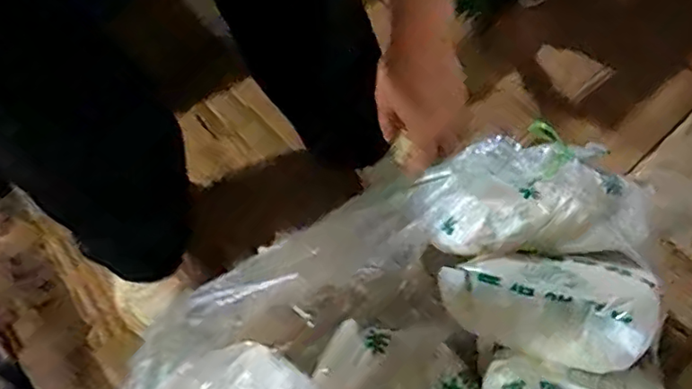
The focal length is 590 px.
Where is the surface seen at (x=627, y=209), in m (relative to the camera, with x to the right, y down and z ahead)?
(0.326, 0.018, 0.631)

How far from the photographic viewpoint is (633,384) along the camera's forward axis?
558 millimetres

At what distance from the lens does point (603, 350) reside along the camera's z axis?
521 millimetres

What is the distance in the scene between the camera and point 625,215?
2.067 ft

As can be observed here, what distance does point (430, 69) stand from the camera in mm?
452

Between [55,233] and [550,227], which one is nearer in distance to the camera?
[550,227]

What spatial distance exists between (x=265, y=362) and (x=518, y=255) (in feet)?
0.945

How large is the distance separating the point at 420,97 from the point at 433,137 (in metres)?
0.048

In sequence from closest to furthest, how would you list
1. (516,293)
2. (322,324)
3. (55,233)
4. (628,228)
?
(516,293), (628,228), (322,324), (55,233)

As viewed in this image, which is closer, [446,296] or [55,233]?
[446,296]

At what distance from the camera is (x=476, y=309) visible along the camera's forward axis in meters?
0.606

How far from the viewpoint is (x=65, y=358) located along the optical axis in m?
0.848

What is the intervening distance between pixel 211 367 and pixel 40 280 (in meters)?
0.367

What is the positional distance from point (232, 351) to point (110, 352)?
0.804 feet

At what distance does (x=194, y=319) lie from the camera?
0.615 m

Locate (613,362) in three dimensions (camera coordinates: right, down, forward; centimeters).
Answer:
(24.9, 15.8, 51.6)

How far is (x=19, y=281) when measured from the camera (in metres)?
0.909

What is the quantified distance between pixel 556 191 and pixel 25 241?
2.424 ft

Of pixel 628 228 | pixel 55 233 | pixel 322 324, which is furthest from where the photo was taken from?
pixel 55 233

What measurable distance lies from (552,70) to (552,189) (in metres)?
0.390

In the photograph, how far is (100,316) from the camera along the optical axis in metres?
0.857

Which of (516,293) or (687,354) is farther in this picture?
(687,354)

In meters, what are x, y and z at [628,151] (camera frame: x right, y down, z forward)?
(0.466, -0.069, 0.897)
